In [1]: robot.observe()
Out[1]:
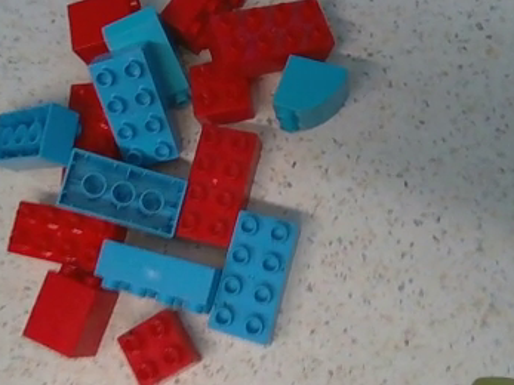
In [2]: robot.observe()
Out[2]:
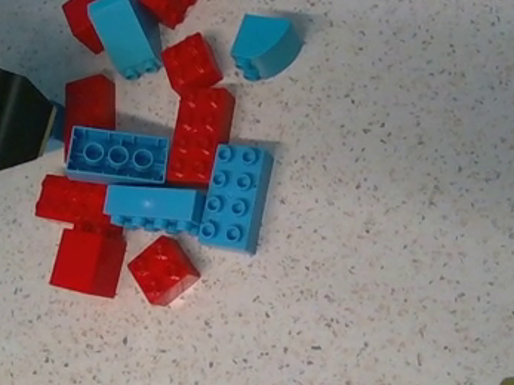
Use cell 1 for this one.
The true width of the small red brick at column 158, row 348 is 3.5 cm.
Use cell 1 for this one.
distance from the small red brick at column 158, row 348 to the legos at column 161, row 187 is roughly 8.7 cm
